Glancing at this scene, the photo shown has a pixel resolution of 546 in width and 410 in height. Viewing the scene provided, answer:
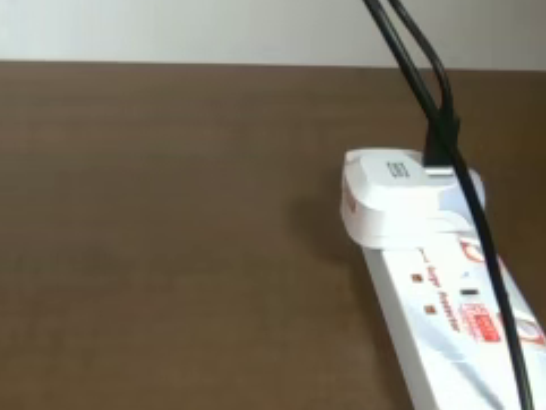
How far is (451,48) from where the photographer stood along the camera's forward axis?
2.101ft

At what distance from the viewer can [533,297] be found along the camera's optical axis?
39.4 centimetres

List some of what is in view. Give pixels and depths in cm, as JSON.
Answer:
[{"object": "socket", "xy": [458, 302], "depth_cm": 34.4}]

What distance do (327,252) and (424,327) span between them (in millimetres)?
93

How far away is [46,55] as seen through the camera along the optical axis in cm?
59.6

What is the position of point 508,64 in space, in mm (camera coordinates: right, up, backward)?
(211, 127, -656)

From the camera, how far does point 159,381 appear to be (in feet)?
1.06

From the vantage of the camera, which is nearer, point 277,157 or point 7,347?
point 7,347

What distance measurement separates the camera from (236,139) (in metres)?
0.51

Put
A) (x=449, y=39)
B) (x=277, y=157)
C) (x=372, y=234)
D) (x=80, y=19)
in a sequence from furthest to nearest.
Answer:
(x=449, y=39), (x=80, y=19), (x=277, y=157), (x=372, y=234)

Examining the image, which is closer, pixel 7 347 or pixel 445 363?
pixel 445 363

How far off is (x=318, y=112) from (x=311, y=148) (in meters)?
0.06

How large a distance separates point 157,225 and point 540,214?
9.32 inches

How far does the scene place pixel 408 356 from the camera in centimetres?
32.6

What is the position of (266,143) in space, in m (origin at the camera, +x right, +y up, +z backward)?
(-0.005, 0.043, -0.511)

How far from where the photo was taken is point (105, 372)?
1.072 ft

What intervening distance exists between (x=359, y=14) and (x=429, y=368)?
37.6cm

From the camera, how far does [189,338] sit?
348 millimetres
